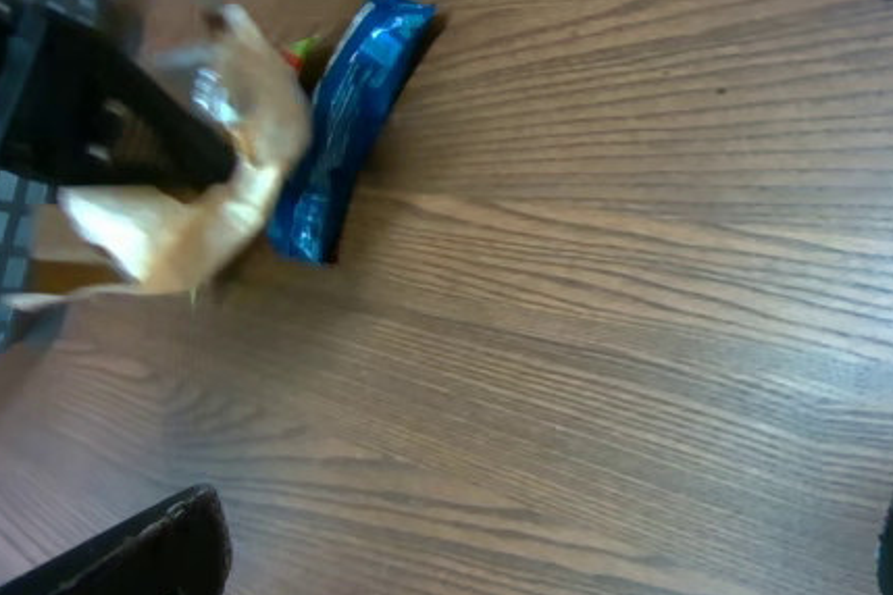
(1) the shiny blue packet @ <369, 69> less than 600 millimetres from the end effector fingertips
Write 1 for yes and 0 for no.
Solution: 1
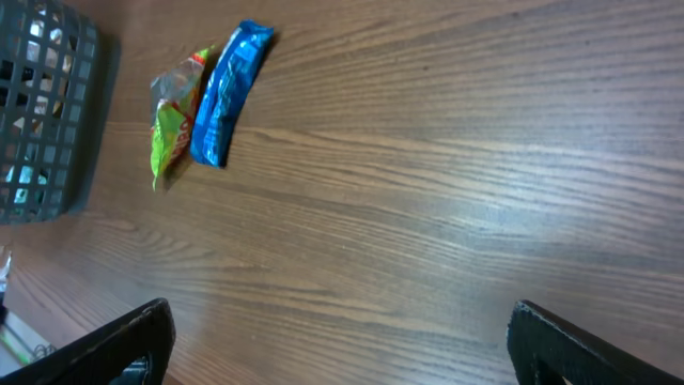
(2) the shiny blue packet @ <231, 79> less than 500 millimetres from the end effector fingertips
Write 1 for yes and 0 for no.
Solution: 1
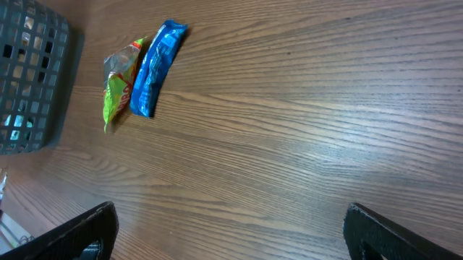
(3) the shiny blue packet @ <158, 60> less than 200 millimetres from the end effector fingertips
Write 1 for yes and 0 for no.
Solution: 0
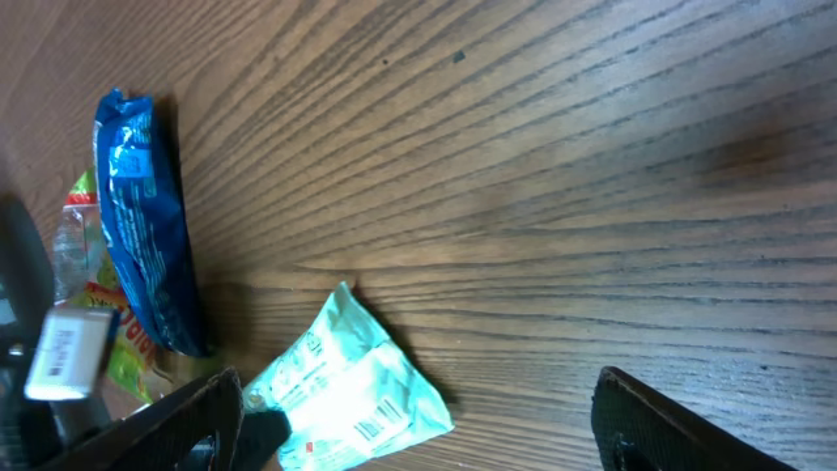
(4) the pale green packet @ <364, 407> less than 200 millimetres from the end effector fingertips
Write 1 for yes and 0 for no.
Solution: 1
